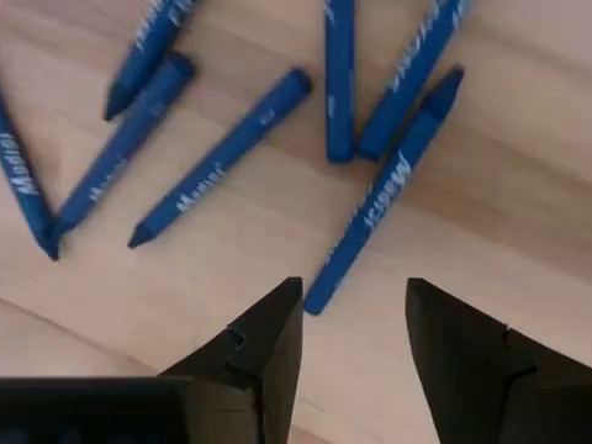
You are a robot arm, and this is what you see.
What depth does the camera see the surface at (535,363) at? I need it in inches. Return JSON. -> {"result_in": 2.4}
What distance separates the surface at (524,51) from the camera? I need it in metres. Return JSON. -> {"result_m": 0.097}
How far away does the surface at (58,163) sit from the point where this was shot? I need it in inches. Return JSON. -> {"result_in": 5.8}
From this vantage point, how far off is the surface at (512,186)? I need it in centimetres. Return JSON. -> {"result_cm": 10.9}
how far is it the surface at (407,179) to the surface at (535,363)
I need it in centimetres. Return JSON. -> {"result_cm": 6.5}
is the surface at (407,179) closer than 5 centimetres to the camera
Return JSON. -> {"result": false}
